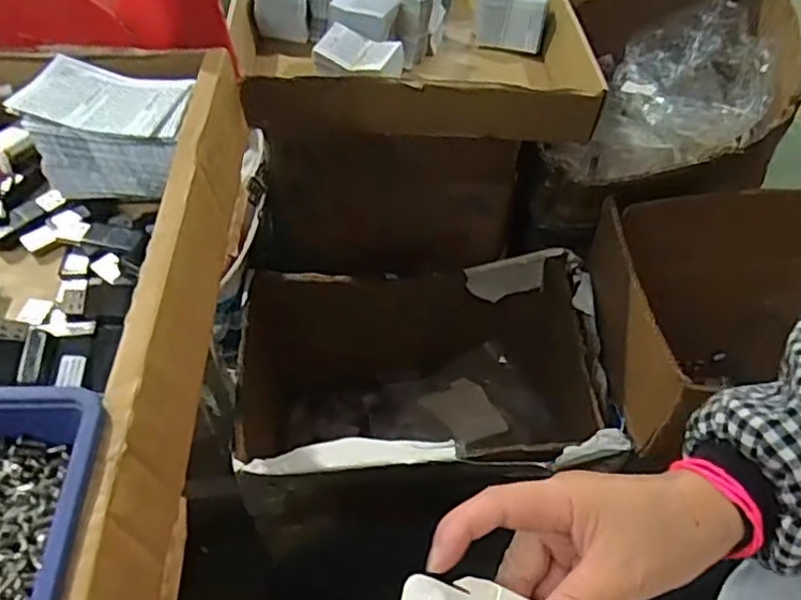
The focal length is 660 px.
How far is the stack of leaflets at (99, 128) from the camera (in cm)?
34.9
